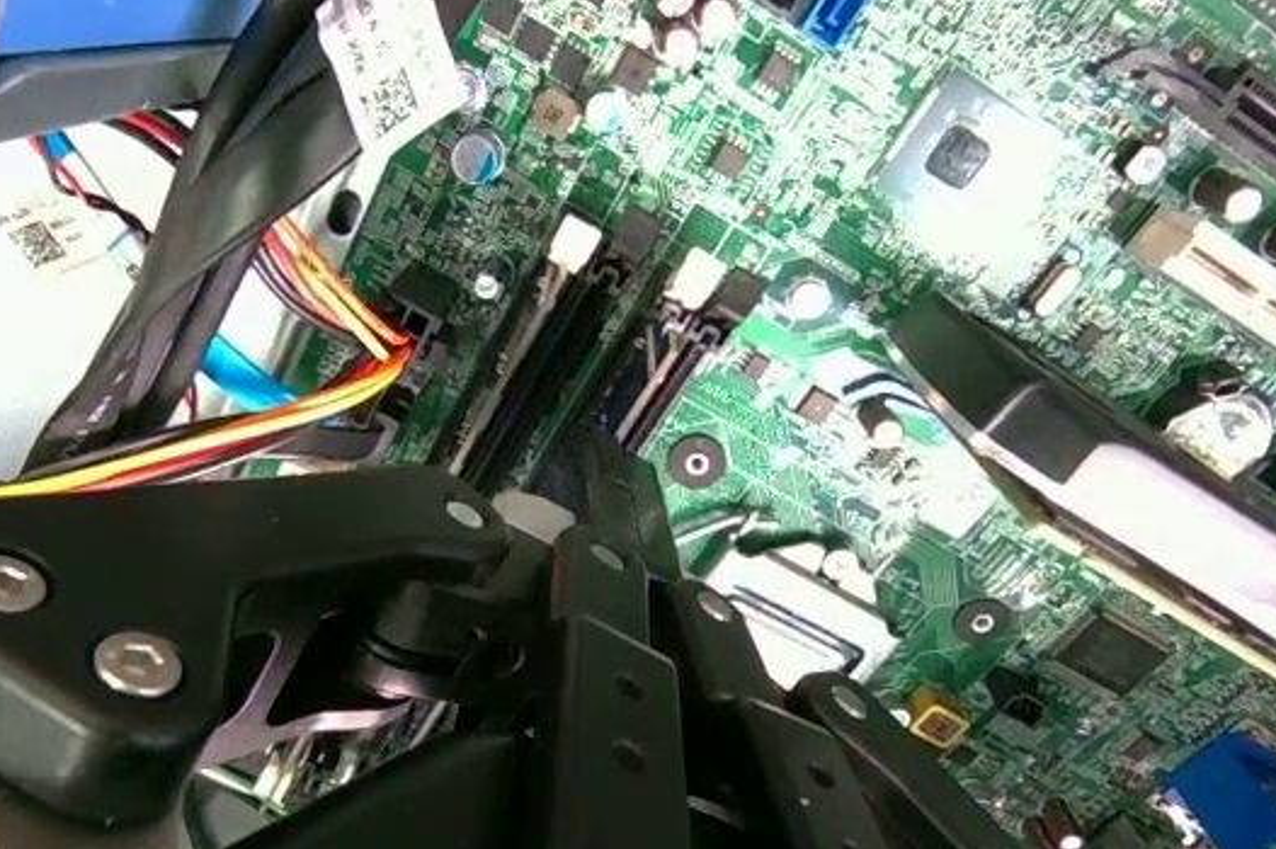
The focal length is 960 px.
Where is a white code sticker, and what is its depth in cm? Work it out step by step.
Location: (377, 27)
Edges: (337, 79), (446, 36)
Span in the image = √((446 − 337)² + (79 − 36)²) = 117 px
Actual span ≈ 1.3 cm
Depth = focal length × actual span ÷ span in the image = 960 × 1.3 ÷ 117 = 10.7 cm
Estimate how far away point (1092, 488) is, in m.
0.120
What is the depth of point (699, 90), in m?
0.163
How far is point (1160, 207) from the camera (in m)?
0.166
